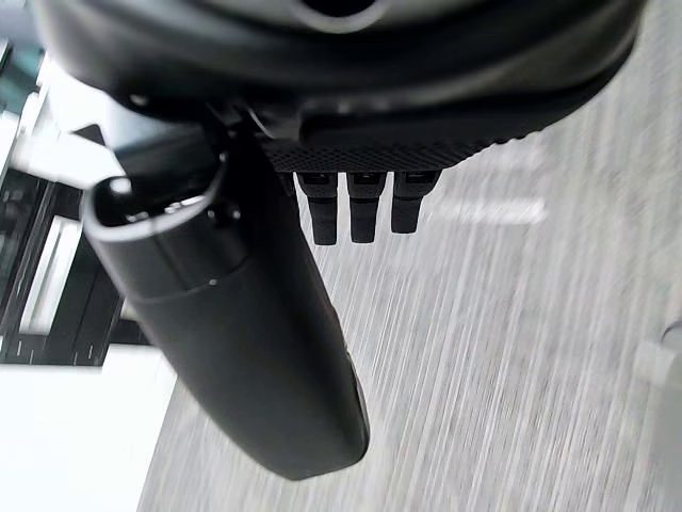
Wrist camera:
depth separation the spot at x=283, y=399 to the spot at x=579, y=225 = 480 millimeters.
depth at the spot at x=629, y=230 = 503 millimeters.
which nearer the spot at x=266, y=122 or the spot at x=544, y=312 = The spot at x=266, y=122.
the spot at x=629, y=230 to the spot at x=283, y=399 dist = 639 millimeters.
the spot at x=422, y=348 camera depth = 669 millimeters.
